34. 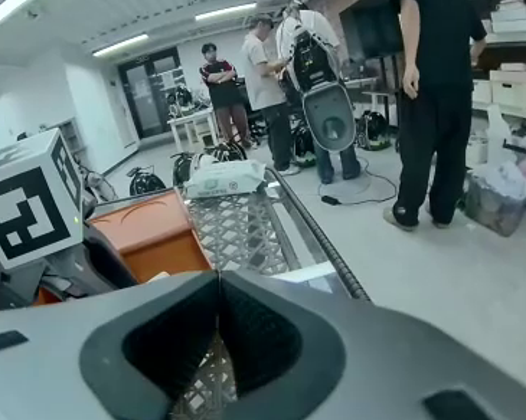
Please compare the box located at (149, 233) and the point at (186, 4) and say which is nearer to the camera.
the box located at (149, 233)
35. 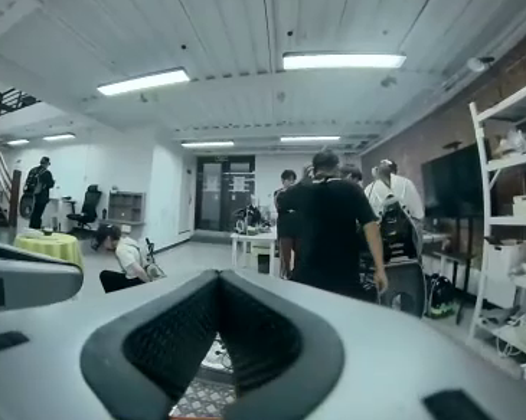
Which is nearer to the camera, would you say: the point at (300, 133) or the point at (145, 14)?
the point at (145, 14)
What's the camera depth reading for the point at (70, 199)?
approximately 3.88 m
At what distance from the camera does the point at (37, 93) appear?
approximately 1.95 m
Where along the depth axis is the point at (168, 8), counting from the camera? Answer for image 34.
approximately 2.74 m
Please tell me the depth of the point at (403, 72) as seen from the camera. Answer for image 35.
approximately 2.47 m
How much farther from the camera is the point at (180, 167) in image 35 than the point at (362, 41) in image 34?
2.56 m
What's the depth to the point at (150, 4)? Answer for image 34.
approximately 2.43 m
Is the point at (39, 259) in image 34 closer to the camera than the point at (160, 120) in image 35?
yes
